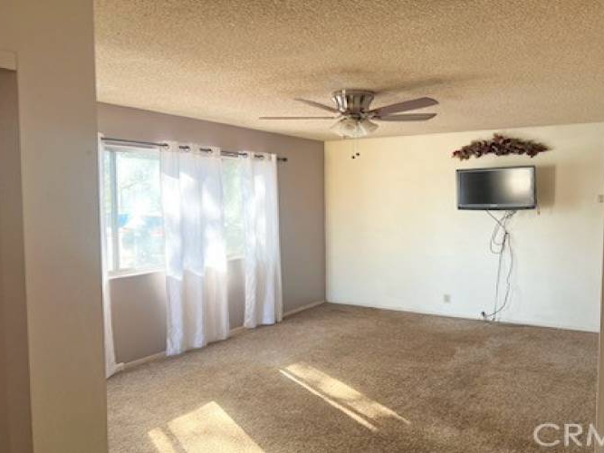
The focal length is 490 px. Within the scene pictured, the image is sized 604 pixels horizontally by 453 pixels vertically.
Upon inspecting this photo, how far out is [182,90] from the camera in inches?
146

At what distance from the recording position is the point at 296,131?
19.8 feet

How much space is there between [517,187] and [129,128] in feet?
13.6

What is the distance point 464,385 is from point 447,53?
8.55 ft

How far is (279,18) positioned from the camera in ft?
7.23

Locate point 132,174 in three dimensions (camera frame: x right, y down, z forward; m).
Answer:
(-1.57, -0.48, 4.65)

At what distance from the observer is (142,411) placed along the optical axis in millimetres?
3589

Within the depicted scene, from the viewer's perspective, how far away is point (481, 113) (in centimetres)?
464

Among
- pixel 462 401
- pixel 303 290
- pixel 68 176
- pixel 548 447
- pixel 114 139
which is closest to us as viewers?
pixel 68 176

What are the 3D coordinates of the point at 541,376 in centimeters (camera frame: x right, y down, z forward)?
(203, 127, 407)

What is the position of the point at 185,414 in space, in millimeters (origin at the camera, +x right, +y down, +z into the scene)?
(-826, 1333, 3531)

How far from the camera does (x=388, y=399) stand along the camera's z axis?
12.0 feet

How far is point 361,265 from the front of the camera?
6.96m

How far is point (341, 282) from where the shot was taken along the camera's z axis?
7149mm

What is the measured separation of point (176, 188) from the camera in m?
4.81

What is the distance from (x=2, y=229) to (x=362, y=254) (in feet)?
19.1

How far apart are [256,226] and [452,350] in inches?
102

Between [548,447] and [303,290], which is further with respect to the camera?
[303,290]

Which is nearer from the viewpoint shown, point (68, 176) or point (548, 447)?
point (68, 176)

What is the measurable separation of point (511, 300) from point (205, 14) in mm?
5050

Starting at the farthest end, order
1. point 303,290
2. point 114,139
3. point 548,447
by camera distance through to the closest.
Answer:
point 303,290 > point 114,139 > point 548,447

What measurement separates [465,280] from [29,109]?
18.5 feet

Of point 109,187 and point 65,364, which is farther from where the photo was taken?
point 109,187
